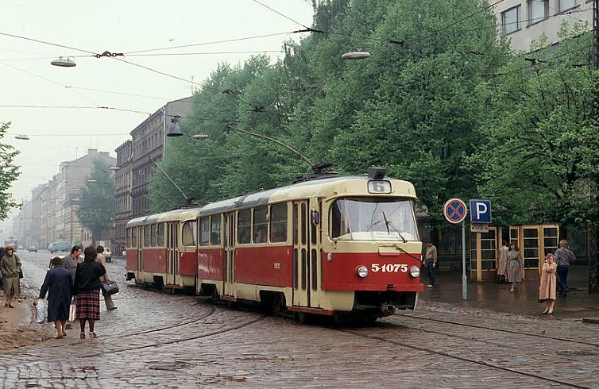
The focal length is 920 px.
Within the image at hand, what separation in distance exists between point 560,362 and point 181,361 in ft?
16.1

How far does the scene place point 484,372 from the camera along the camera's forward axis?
10.6 metres

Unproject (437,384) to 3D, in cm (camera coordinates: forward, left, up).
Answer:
(973, -146, -201)

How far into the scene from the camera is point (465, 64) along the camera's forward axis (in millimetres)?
36924

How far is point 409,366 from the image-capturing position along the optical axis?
11309 millimetres

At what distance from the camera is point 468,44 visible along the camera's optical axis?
1471 inches

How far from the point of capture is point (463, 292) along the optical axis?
2476 cm

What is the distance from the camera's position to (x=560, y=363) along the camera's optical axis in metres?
11.5

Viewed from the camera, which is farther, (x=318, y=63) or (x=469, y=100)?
(x=318, y=63)

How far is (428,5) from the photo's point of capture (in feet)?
125

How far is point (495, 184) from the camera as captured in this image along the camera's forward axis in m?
29.3

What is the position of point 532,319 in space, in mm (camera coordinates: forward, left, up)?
(19196, -4866, -2611)

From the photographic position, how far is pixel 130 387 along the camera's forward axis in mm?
9806

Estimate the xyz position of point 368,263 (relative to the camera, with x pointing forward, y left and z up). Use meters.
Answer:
(16.74, -1.25, -1.27)

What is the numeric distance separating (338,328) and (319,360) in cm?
524

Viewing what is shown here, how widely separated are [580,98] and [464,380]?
1832 cm

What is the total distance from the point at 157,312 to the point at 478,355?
1200 centimetres

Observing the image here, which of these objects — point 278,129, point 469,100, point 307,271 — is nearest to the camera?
point 307,271

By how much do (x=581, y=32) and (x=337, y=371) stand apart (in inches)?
1013

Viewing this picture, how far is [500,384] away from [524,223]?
2257 centimetres

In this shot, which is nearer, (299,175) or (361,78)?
(299,175)

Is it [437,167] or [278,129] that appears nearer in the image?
[437,167]

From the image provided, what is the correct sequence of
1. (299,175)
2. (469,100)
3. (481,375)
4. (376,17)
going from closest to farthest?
(481,375), (299,175), (469,100), (376,17)
